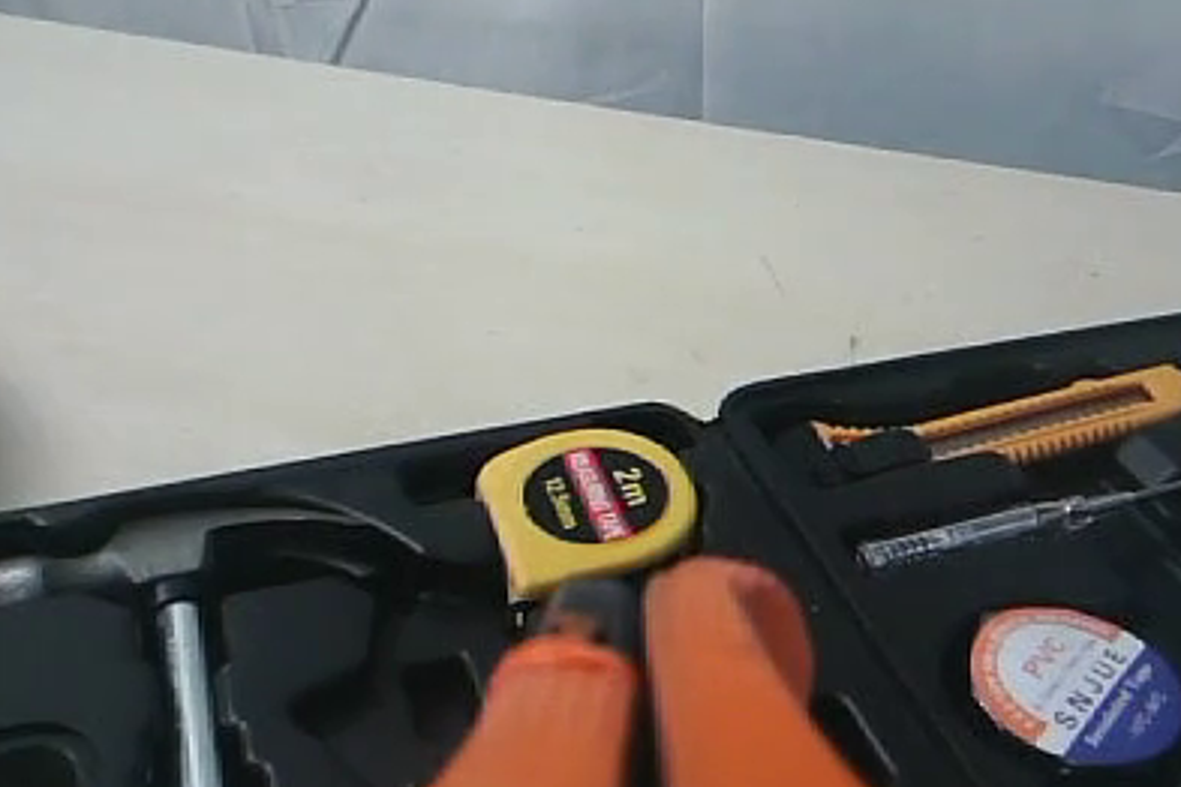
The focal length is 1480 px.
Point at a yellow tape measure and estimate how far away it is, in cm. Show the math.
Pixel: (599, 500)
Edges: (496, 530), (687, 476)
Span in the image = √((687 - 496)² + (530 - 476)²) = 198 px
True span ≈ 5.3 cm
Depth = focal length · true span / span in the image = 1480 · 5.3 / 198 = 39.6 cm
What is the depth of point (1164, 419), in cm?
44.8
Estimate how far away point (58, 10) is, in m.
0.968
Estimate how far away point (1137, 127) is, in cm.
73.4
